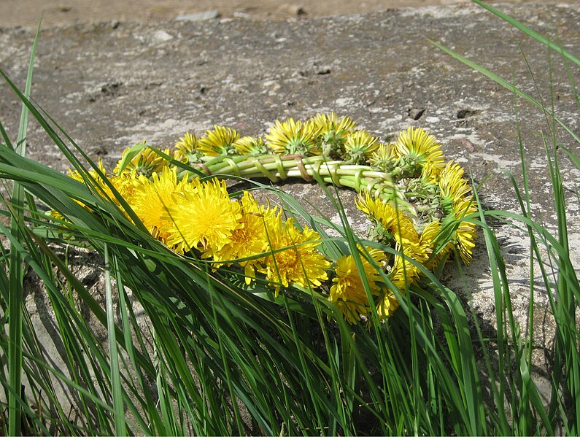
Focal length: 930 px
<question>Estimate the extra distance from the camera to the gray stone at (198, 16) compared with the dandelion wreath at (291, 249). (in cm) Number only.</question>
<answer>55.4</answer>
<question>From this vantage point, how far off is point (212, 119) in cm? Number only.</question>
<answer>71.4</answer>
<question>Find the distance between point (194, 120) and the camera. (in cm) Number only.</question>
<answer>71.4</answer>
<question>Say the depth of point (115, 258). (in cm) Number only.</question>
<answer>46.2</answer>
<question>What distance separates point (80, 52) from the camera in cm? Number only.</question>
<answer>90.0</answer>
